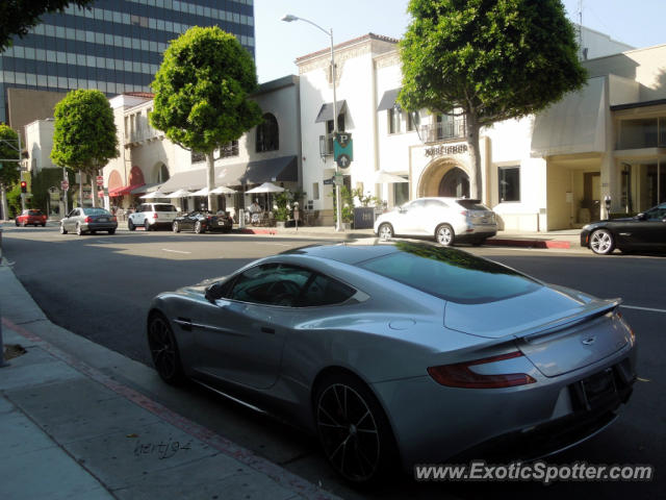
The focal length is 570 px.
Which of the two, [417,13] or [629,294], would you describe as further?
[417,13]

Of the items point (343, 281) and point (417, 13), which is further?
point (417, 13)

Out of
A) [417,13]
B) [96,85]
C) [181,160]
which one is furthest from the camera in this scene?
[96,85]

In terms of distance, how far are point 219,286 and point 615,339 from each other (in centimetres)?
300

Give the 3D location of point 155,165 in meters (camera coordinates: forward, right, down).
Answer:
(50.34, -15.68, -7.50)

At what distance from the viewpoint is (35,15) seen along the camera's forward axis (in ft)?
27.0

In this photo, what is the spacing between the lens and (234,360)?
4355mm

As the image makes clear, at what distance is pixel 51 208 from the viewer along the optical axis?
69562mm

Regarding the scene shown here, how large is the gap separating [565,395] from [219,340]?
264 cm

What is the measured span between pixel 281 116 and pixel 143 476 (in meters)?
34.4

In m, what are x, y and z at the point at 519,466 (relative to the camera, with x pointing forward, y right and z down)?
(3.13, 1.03, 1.19)

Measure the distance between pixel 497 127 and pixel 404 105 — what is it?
17.6 feet

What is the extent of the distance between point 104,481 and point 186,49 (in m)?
33.7

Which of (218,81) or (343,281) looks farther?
(218,81)

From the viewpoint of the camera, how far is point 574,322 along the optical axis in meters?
3.20

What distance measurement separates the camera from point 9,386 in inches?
211

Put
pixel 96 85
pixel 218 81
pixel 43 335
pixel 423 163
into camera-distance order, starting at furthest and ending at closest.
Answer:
pixel 96 85 → pixel 218 81 → pixel 423 163 → pixel 43 335

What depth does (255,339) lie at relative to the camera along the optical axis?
162 inches

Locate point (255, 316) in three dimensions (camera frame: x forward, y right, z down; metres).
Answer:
(4.16, -0.57, 0.48)

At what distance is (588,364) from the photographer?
310 cm

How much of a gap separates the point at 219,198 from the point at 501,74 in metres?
26.7

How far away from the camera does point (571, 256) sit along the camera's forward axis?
46.8 feet

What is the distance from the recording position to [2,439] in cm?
407
